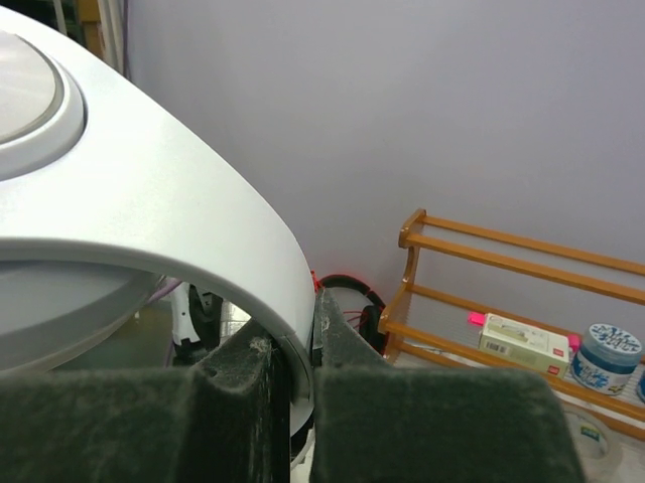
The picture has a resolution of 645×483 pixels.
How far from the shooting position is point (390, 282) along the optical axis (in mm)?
817

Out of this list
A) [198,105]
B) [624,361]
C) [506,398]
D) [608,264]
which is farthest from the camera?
[198,105]

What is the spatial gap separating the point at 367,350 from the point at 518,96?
67.2 cm

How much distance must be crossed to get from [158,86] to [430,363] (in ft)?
2.43

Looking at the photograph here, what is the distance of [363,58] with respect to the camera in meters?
0.65

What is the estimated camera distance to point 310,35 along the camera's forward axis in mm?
654

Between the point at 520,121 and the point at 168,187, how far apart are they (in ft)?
2.27

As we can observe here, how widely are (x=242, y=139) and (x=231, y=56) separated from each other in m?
0.14

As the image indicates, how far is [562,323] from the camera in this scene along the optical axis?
30.28 inches

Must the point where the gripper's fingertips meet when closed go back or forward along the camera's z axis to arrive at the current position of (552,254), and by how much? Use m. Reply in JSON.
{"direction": "forward", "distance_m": 0.429}

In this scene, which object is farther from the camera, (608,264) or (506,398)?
(608,264)

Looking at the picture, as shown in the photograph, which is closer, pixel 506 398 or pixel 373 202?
pixel 506 398

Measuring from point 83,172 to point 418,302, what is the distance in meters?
0.67

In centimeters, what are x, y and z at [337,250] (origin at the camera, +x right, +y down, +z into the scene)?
(2.3, 1.2, 81.1)

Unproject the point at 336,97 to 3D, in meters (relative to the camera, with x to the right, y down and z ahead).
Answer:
(0.018, -0.257, 0.687)

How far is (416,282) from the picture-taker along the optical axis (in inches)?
31.66

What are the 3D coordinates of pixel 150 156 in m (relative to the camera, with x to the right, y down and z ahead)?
(-0.035, -0.017, 0.078)

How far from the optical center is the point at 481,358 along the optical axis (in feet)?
1.81

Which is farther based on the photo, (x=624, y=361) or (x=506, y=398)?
(x=624, y=361)

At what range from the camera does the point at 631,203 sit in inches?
25.89

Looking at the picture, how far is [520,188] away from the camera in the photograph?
2.250ft

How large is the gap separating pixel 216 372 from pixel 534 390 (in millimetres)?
56

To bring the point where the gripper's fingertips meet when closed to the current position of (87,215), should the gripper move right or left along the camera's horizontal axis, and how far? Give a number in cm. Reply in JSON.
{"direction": "left", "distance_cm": 3.2}

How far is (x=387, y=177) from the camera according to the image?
727 millimetres

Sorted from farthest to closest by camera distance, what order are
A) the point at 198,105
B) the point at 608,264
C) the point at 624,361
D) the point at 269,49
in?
1. the point at 198,105
2. the point at 269,49
3. the point at 608,264
4. the point at 624,361

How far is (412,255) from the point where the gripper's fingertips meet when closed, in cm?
53.7

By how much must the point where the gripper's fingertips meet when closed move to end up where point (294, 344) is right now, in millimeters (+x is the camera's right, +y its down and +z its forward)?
(-2, 6, -50)
